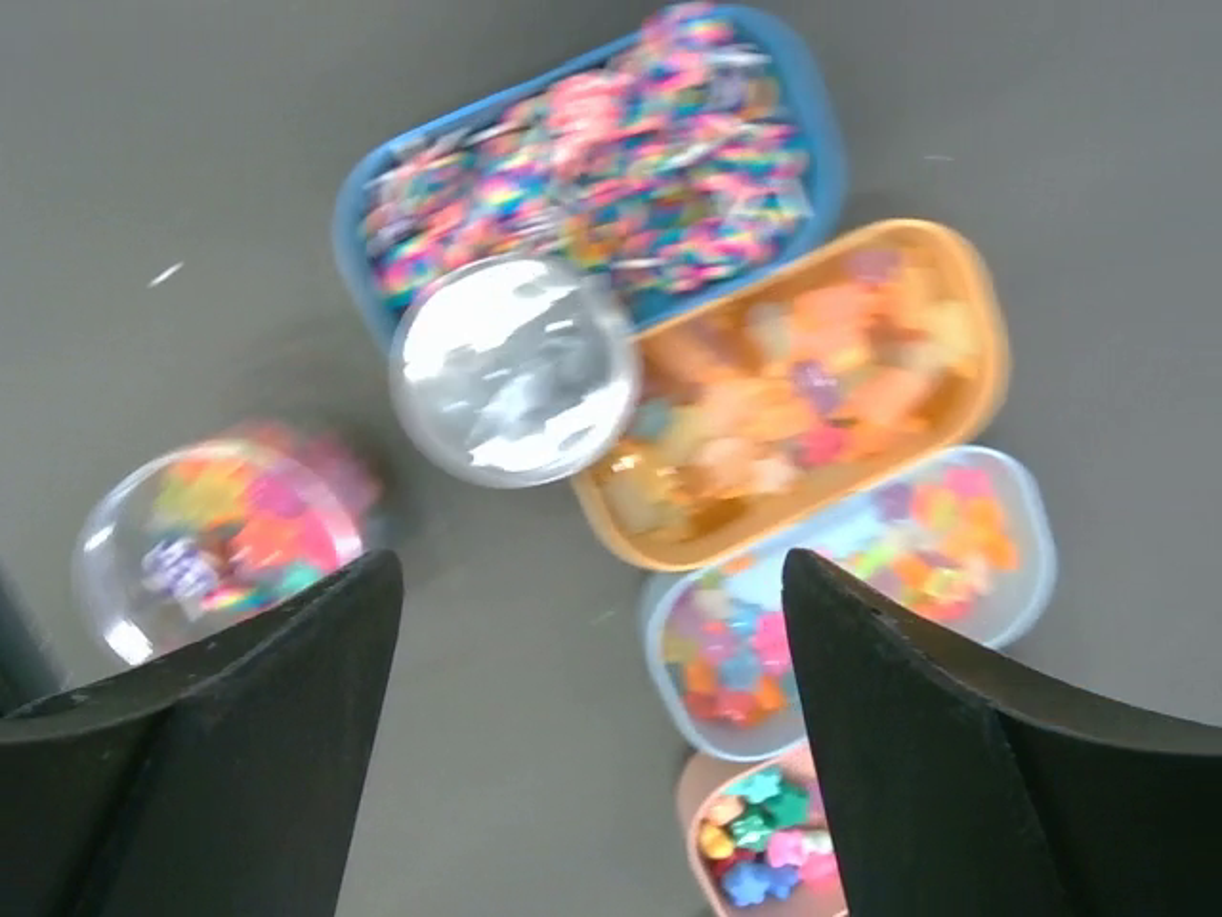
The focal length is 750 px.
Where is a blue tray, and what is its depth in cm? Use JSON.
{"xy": [804, 94], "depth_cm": 28.9}
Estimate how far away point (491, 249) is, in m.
0.303
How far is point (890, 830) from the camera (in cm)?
8.9
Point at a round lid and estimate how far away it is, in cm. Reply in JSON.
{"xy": [214, 533], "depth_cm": 27.1}
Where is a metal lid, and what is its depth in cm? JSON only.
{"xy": [516, 367], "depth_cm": 28.9}
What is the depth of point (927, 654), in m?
0.093
